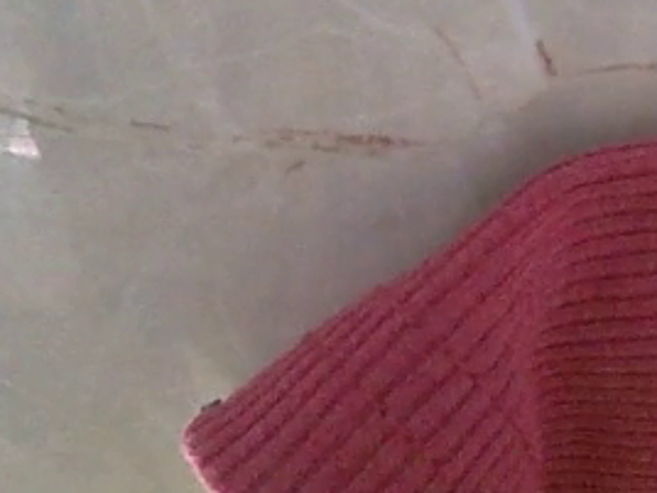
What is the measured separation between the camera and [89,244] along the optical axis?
0.071 meters

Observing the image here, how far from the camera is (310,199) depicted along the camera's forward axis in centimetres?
6.9

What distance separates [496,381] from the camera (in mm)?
67

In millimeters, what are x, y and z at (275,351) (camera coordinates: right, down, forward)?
(-4, 8, 77)

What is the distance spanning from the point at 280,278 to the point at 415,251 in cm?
1.0

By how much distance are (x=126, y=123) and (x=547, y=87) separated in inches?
1.11

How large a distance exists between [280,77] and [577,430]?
3.8 cm

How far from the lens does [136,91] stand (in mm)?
65

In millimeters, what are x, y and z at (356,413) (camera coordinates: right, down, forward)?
(2, 11, 65)

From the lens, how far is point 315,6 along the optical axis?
0.201 feet

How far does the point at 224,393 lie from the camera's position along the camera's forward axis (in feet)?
0.258

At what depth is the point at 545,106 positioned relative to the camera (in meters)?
0.065

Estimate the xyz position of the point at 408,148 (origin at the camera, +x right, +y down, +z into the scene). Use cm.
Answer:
(0.6, -0.7, 6.7)

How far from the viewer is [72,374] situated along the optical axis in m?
0.078

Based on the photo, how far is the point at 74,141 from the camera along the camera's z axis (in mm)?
67

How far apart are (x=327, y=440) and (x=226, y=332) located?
1.5 centimetres
